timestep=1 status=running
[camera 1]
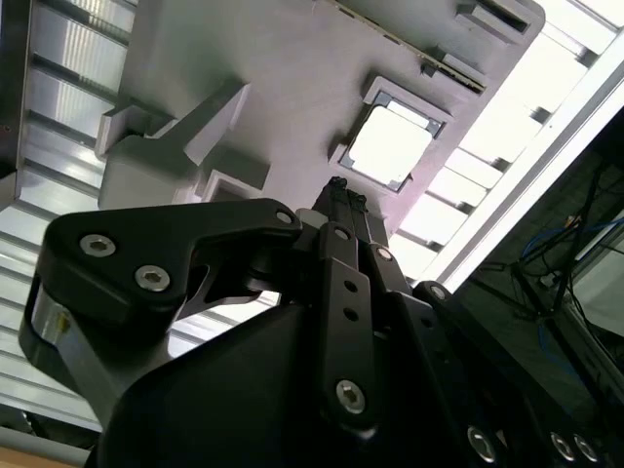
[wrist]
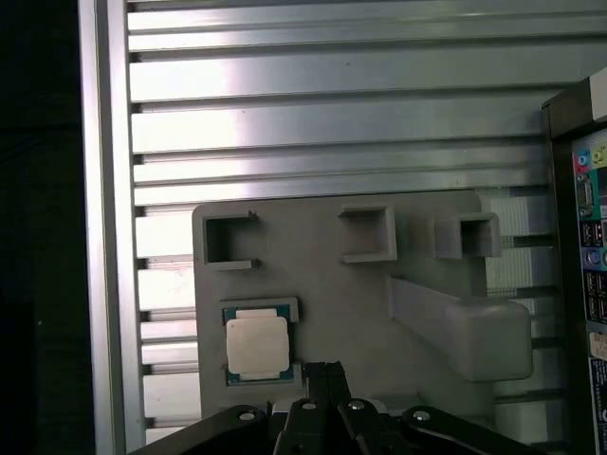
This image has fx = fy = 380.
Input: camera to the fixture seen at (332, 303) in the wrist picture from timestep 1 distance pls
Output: 27.9 cm
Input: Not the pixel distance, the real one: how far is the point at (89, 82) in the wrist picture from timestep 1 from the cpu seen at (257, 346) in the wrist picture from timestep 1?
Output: 23.6 cm
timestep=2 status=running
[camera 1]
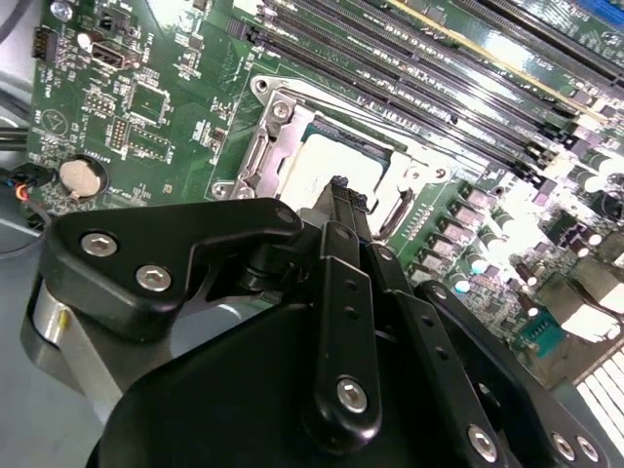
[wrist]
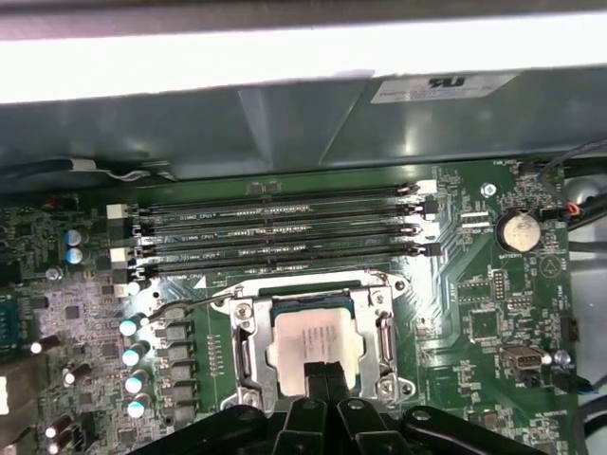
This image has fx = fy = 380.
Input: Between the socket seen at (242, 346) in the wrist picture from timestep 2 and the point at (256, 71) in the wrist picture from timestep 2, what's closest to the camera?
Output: the point at (256, 71) in the wrist picture from timestep 2
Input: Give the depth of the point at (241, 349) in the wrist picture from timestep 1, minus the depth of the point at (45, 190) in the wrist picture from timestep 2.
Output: 7.9 cm
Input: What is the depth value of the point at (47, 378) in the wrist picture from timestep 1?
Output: 108.7 cm
